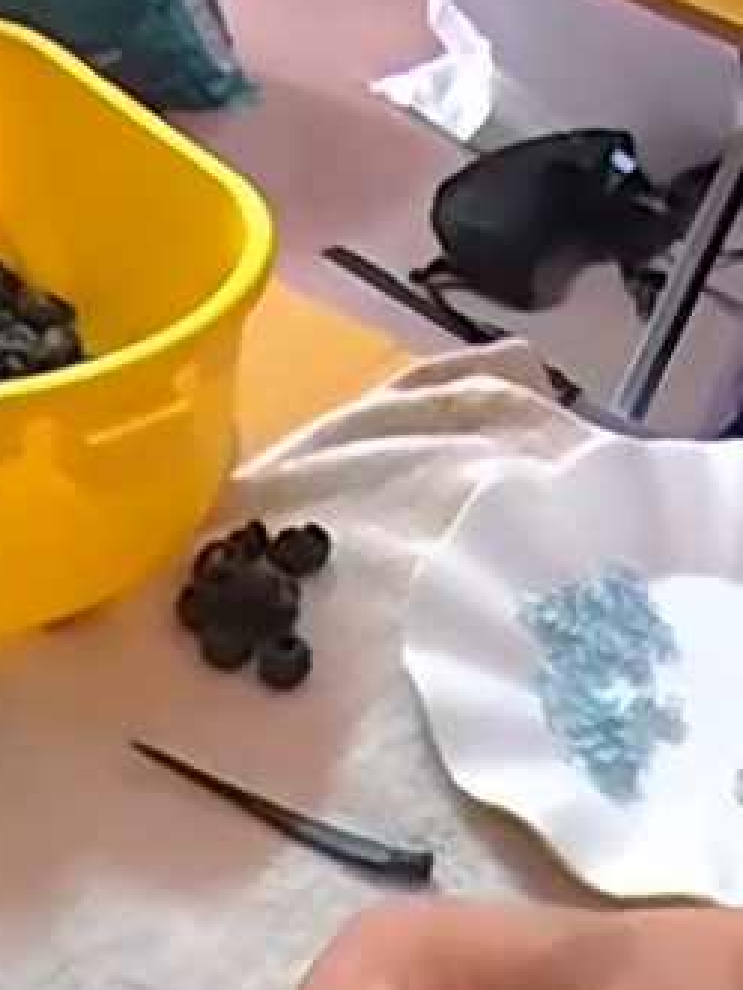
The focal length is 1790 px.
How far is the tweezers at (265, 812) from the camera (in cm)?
46.9
